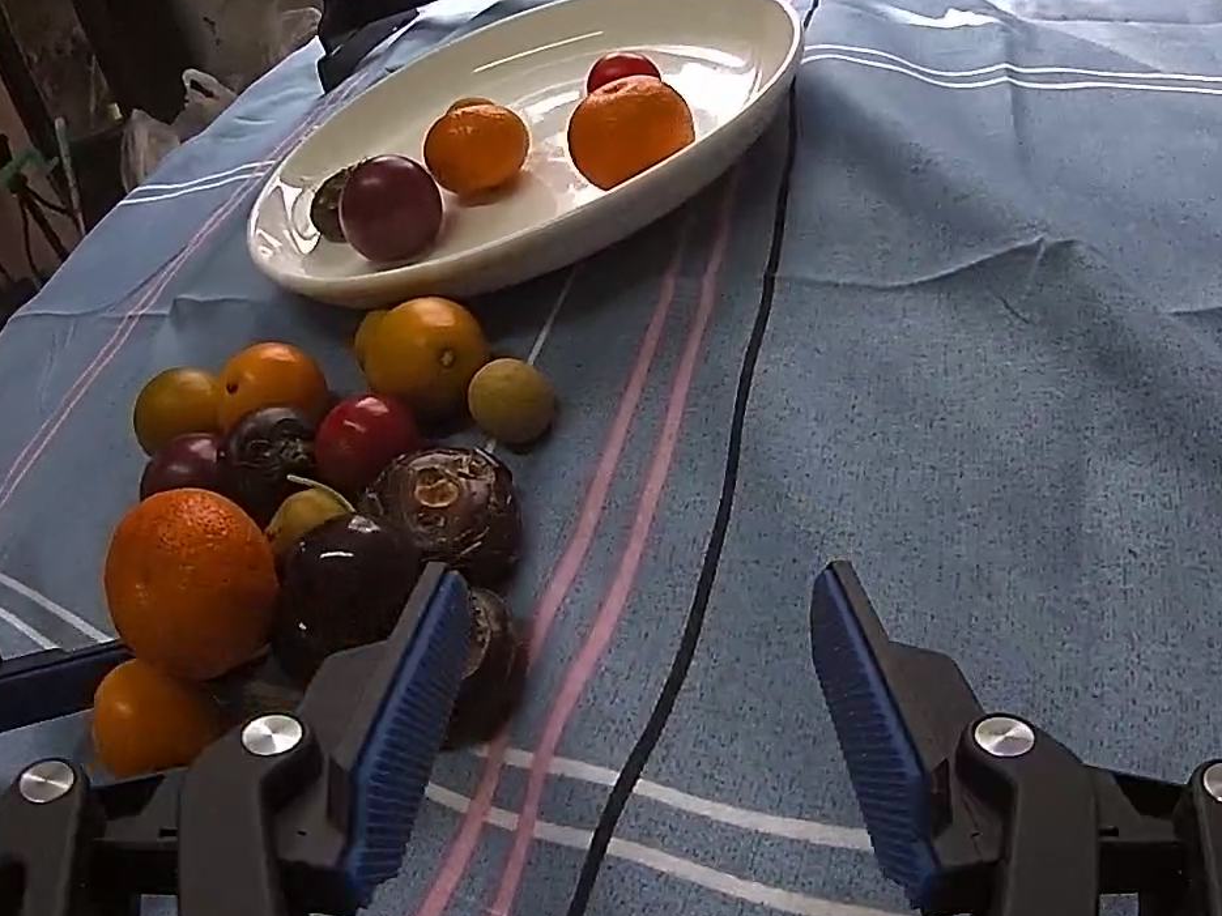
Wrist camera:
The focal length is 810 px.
<question>The smaller orange at column 475, row 145 doesn't move. Which direction in the frame, up or down, does the small red tomato at column 373, row 427 have to travel to reach it?</question>
<answer>Up</answer>
<question>right or left: where does the smaller orange at column 475, row 145 have to go to get to the large orange mandarin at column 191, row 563?</question>
<answer>Left</answer>
<question>With the gripper fingers opening to 8 cm, is the smaller orange at column 475, row 145 too wide to fit between them? Yes or no?</question>
<answer>No</answer>
<question>The smaller orange at column 475, row 145 is fixed in place. Closer to the camera or farther from it: which way does the large orange mandarin have to go to reach it?</question>
<answer>Farther</answer>
<question>For the plate at column 720, row 45, the stationary target, which direction must the small red tomato at column 373, row 427 be moved horizontally in the image?</question>
<answer>Right</answer>
<question>If the small red tomato at column 373, row 427 stays put, does the plate at column 720, row 45 need a nudge closer to the camera or farther from the camera to meet it?</question>
<answer>Closer</answer>
<question>To reach the small red tomato at column 373, row 427, which vertical direction in the picture must the plate at column 720, row 45 travel?</question>
<answer>Down</answer>
<question>On screen, relative to the smaller orange at column 475, row 145, is the large orange mandarin up or down?</question>
<answer>Down</answer>
